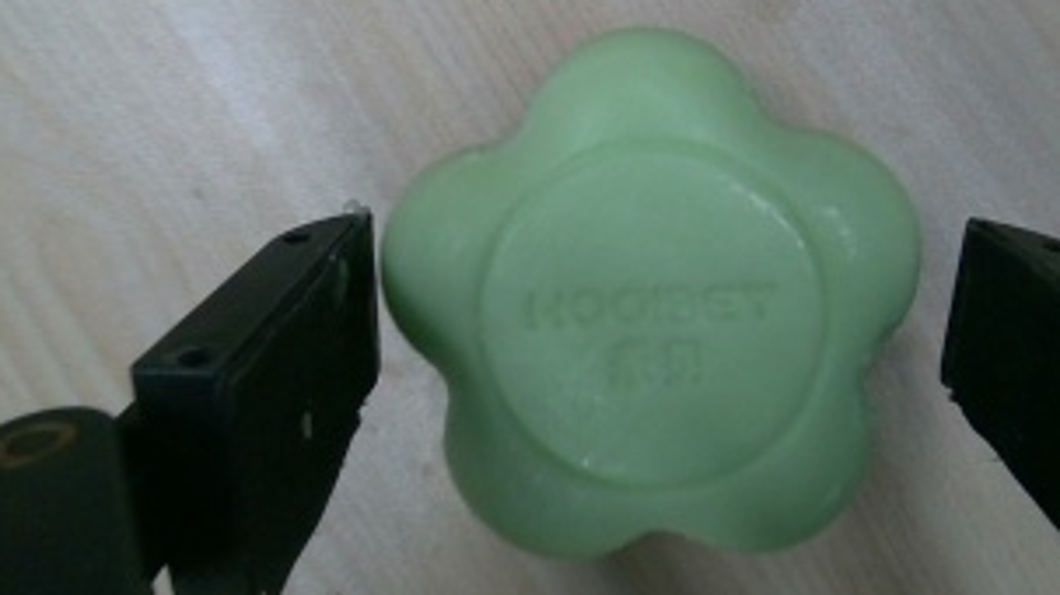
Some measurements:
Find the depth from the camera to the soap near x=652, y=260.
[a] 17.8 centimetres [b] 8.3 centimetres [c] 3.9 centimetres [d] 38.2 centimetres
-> b
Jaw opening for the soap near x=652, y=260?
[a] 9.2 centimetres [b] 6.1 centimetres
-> b
